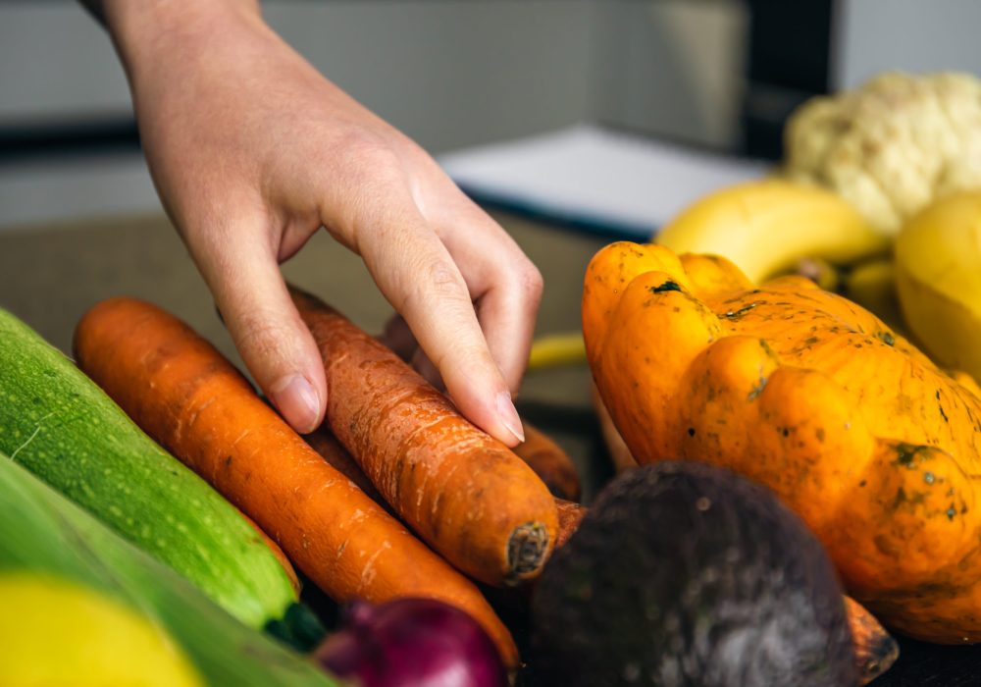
When the orange carrot near (263, 463) and the white paper are compared by camera distance, the farther is the white paper.
Between the spot at pixel (383, 396) and the yellow banana near (772, 228), the one more in the foreground is the spot at pixel (383, 396).
In this image, the depth of the spot at pixel (930, 140) is roughly 81.3cm.
The depth of the spot at pixel (292, 506) is 50.6cm.
In this image, the depth of the spot at pixel (3, 396) is roughly 50.4cm.
